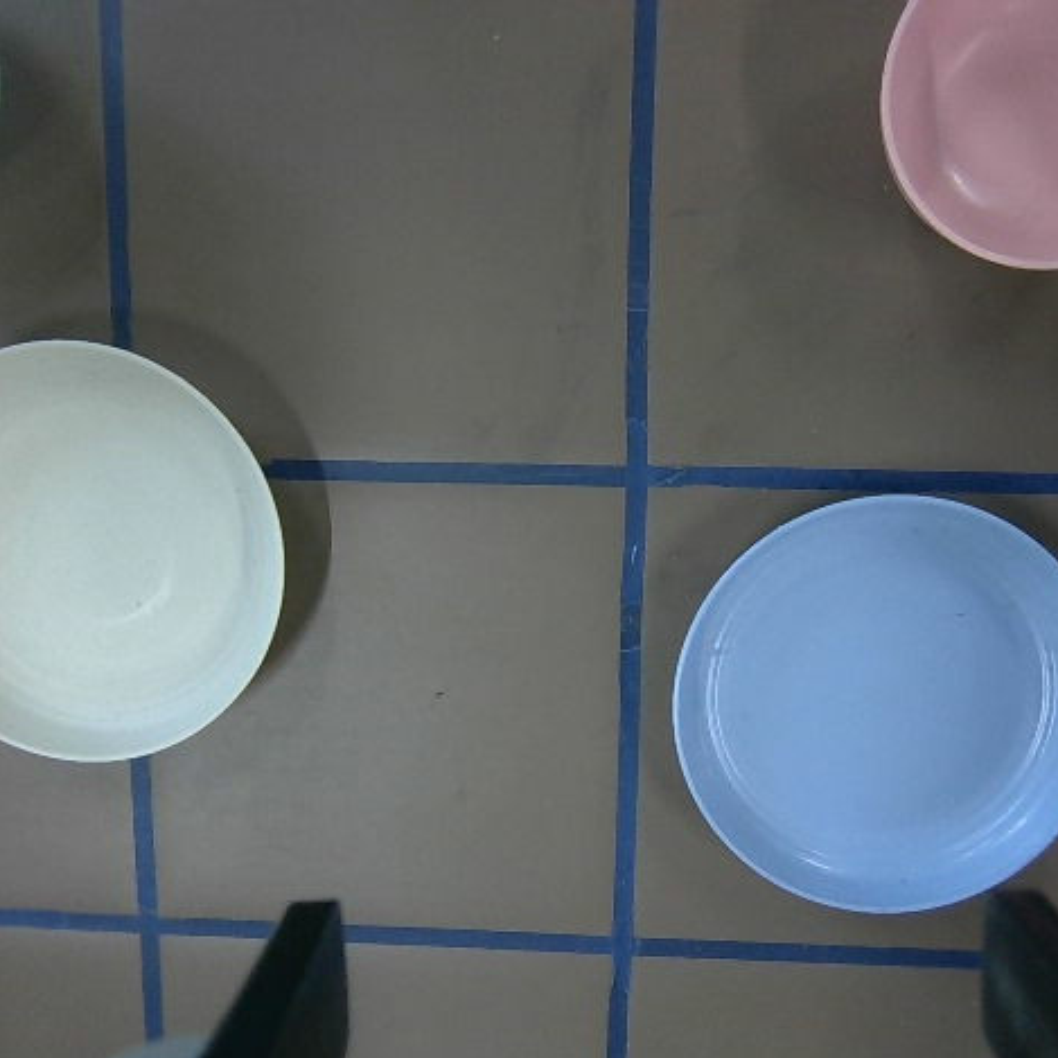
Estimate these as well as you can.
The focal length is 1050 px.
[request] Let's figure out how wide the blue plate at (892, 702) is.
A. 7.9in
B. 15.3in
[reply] A.
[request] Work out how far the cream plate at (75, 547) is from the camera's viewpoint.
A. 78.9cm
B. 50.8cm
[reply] B.
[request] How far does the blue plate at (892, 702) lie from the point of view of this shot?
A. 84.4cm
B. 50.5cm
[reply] B.
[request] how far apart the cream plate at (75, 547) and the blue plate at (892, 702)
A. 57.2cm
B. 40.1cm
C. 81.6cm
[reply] B.
